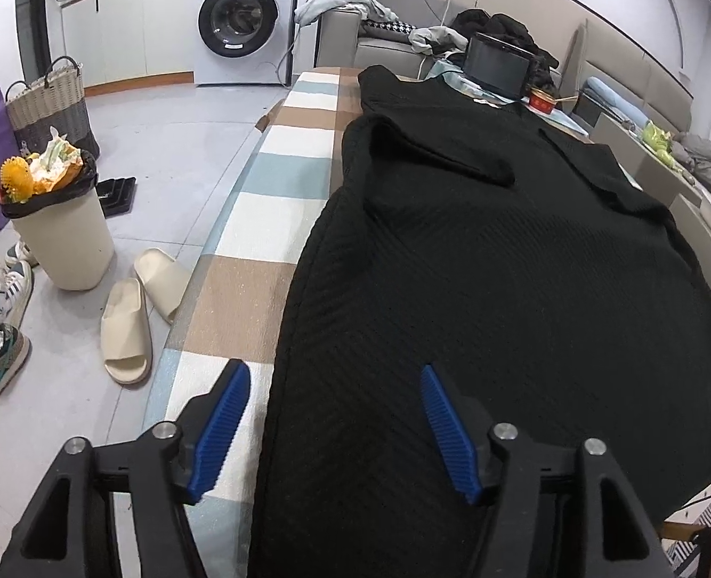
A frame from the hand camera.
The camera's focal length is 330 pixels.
Q1. Give me the depth of the spot at pixel <126, 146>.
A1. 128.4 cm.

Q2. What's the camera's distance to the spot at pixel <490, 173>?
A2. 29.7 cm.

Q3. How far back from the lens is the black sweater at <504, 276>?
A3. 21.3 cm.

Q4. Q: distance between the black sweater at <504, 276> and the spot at pixel <176, 160>?
A4. 147.9 cm.

Q5. From the camera, how far is the spot at pixel <240, 89>?
A5. 189.1 cm.

Q6. i need the depth for the spot at pixel <110, 384>
A6. 59.5 cm.

Q7. What distance separates the spot at pixel <534, 321> from the camera?
A7. 19.3 cm.

Q8. Checking: how far is the washing machine at <237, 20> from my camera right now?
A8. 155.1 cm.

